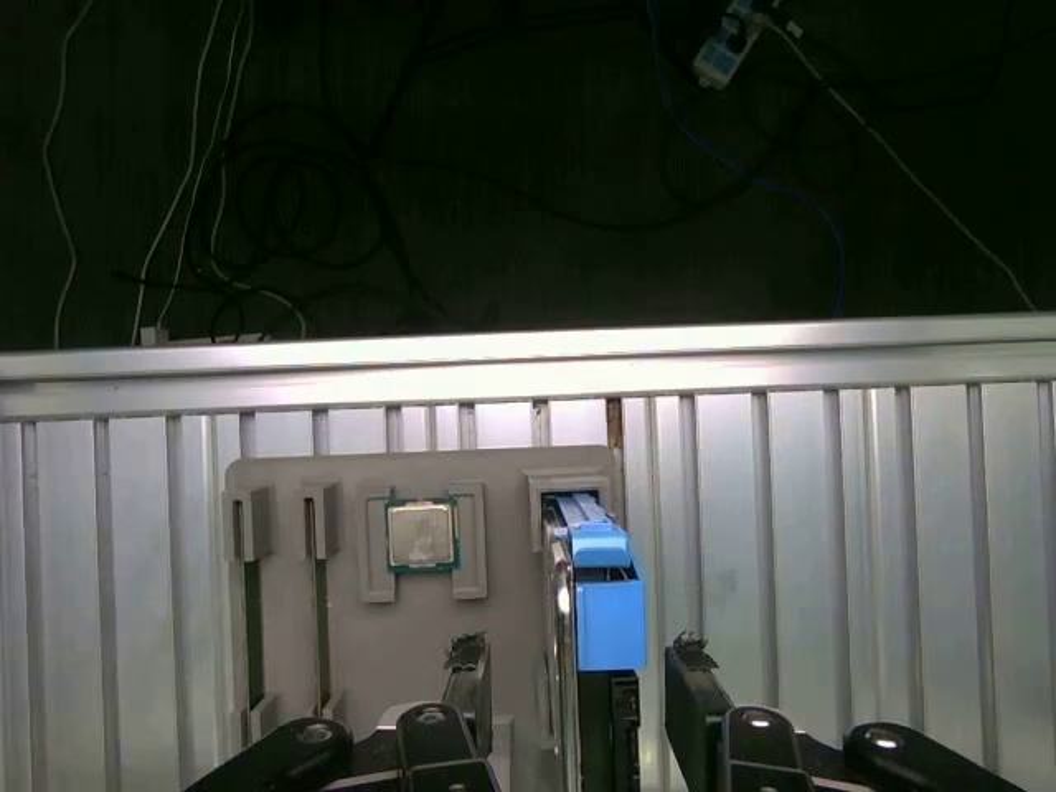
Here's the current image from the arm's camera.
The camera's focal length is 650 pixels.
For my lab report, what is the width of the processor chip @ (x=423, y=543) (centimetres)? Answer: 3.5 centimetres
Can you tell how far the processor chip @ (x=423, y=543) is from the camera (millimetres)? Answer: 334 millimetres
